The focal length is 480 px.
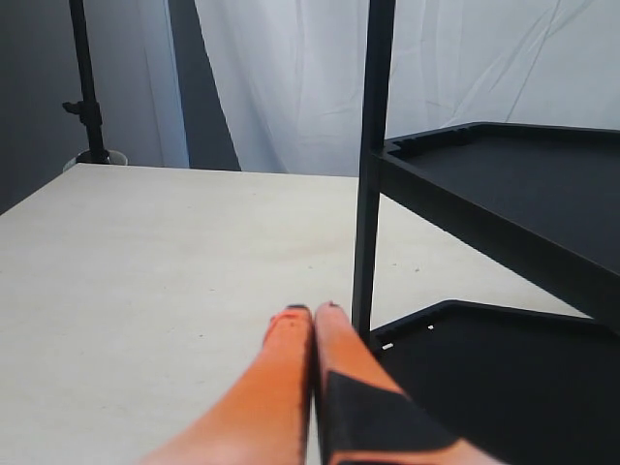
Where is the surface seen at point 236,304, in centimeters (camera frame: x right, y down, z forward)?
(-6.6, 8.7, 44.2)

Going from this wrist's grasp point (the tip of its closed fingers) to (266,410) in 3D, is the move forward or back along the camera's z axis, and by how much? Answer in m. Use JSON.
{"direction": "back", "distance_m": 0.048}

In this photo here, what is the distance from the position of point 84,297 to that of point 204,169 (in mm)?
691

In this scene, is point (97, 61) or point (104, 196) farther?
point (97, 61)

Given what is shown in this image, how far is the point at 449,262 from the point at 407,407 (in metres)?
0.46

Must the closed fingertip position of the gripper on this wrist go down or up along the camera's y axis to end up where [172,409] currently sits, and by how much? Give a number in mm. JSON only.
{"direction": "down", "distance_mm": 108}

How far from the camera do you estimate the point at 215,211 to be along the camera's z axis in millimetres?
610

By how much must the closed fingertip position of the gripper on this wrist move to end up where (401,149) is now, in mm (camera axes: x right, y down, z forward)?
(57, -70, 179)

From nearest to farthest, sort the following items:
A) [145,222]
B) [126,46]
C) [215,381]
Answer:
[215,381], [145,222], [126,46]

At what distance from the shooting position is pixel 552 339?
0.39 metres

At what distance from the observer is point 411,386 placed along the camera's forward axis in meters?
0.34

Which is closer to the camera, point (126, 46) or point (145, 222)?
point (145, 222)

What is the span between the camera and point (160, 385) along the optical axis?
1.176 ft

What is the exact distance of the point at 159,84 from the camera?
3.480 ft

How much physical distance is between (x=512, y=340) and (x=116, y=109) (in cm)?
101.7

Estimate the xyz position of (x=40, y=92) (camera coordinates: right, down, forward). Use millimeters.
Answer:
(-644, -285, 1157)

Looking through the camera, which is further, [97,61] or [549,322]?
[97,61]

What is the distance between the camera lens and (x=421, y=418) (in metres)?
0.07

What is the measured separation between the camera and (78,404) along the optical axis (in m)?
0.34

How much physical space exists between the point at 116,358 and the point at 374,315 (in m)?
0.22

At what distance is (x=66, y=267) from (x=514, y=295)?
44.8 centimetres

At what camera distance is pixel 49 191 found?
0.66 meters

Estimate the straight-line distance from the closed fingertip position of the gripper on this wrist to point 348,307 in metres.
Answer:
0.33

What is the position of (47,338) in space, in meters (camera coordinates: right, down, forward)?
(-0.218, 0.107, 0.403)

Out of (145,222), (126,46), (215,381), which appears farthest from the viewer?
(126,46)

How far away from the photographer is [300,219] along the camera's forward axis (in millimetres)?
593

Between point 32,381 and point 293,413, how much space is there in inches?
14.49
